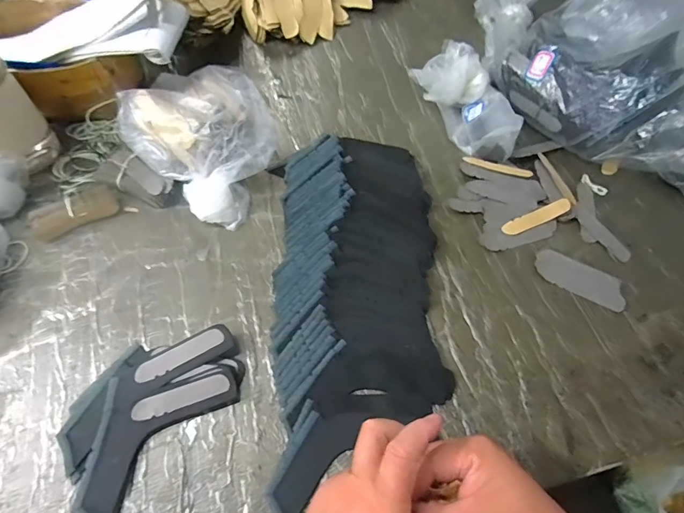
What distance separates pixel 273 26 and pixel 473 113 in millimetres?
321

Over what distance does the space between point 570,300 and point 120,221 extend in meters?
0.503

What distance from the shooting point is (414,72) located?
20.47 inches

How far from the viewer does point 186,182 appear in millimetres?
465

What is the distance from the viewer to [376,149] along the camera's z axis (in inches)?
20.38

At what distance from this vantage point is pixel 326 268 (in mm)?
424

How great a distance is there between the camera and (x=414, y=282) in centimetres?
42.8

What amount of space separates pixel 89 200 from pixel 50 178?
0.247 ft

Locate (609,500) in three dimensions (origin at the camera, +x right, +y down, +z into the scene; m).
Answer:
(0.281, 0.256, 0.430)

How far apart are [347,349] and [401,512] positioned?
0.164 metres

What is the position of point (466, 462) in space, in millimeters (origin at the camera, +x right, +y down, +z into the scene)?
(85, 140, 278)

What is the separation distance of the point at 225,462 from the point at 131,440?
83mm

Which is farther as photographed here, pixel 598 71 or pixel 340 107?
pixel 340 107

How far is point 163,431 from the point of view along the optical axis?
1.200 ft

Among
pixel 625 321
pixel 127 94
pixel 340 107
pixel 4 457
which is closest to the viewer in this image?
pixel 4 457

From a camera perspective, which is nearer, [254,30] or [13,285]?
[13,285]

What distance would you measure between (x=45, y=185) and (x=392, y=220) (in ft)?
1.350

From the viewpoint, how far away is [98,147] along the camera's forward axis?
51.2 cm

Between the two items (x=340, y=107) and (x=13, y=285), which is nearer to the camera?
(x=13, y=285)

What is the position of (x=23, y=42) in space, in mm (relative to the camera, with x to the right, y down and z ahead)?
(-416, -279, 535)

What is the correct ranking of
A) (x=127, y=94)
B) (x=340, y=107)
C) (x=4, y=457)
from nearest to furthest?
1. (x=4, y=457)
2. (x=127, y=94)
3. (x=340, y=107)

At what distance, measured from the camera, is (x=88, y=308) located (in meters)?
0.420

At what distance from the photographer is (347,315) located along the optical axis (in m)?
0.407
